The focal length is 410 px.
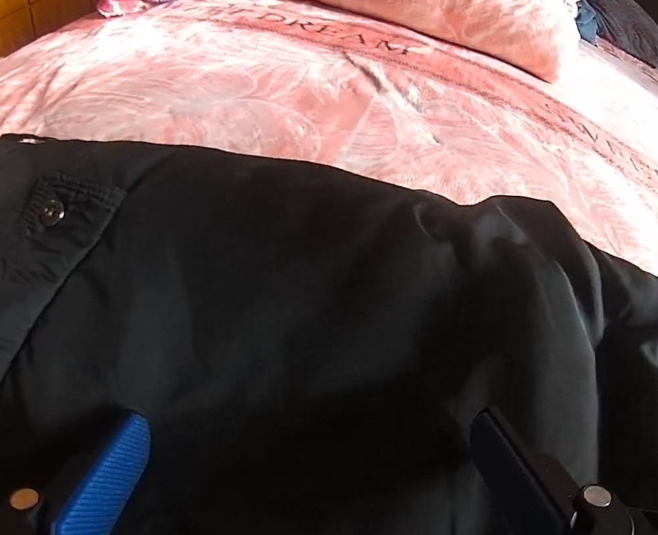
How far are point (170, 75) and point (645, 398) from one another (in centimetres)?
42.4

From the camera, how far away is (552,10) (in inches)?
17.39

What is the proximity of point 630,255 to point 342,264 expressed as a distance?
0.251 meters

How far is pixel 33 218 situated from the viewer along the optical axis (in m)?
0.136

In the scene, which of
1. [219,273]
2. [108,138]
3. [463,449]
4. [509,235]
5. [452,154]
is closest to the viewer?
[463,449]

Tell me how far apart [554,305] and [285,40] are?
0.407m

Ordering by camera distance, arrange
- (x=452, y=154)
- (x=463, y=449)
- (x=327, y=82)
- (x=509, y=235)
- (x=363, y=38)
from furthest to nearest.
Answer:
(x=363, y=38), (x=327, y=82), (x=452, y=154), (x=509, y=235), (x=463, y=449)

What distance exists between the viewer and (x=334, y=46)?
1.380 ft

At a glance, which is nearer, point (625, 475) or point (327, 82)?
point (625, 475)

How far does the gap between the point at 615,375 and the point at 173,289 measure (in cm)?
19.0

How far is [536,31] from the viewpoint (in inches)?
17.67

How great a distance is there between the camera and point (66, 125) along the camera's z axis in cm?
26.2

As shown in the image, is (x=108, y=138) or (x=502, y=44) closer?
(x=108, y=138)

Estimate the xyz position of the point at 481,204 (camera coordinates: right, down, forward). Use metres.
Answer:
(0.074, -0.032, 0.189)

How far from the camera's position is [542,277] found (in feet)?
0.515

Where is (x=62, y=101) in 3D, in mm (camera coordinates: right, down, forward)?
(-237, -156, 289)

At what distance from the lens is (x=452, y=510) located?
101 mm

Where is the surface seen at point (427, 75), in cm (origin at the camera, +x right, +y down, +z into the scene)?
(10.7, -20.8, 39.6)

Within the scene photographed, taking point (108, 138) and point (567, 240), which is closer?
point (567, 240)

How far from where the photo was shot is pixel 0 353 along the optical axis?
0.106 metres

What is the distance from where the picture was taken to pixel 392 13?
1.669 feet

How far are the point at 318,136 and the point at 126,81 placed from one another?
7.88 inches

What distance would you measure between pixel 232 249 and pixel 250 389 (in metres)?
0.051
